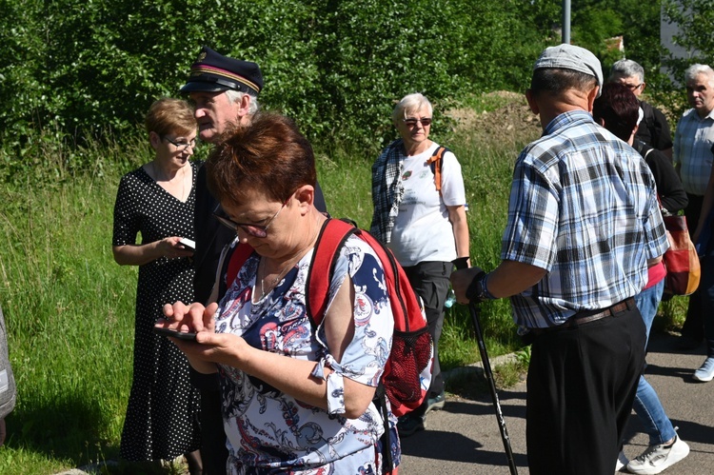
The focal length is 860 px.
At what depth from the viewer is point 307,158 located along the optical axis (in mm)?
2441

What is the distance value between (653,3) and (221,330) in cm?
5971

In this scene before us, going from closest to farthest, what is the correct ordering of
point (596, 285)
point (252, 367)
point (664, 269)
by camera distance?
point (252, 367)
point (596, 285)
point (664, 269)

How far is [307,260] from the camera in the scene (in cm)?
242

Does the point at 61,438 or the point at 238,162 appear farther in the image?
the point at 61,438

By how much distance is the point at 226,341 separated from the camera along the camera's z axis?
221 centimetres

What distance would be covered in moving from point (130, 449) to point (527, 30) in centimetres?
3731

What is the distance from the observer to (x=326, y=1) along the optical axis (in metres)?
14.5

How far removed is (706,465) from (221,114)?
3331 millimetres

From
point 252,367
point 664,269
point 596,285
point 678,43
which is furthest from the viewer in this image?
point 678,43

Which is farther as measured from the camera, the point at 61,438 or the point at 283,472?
the point at 61,438

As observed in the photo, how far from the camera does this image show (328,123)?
13.9m

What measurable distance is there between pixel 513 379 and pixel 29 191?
4.97 meters

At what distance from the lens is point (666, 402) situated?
5.80 meters

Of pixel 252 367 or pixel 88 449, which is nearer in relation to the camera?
pixel 252 367

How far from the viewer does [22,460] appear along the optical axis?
4590 mm

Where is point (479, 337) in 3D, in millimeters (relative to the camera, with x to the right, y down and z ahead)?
(503, 411, 3535)

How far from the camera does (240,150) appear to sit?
2.37 metres

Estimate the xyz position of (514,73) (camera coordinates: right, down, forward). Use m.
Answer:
(5.97, -6.20, 32.56)

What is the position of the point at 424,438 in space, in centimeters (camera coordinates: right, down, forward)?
(42, 125, 535)

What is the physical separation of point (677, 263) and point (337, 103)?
34.1ft

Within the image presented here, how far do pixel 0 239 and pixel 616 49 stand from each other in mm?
40926

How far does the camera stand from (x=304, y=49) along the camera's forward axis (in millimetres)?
13125
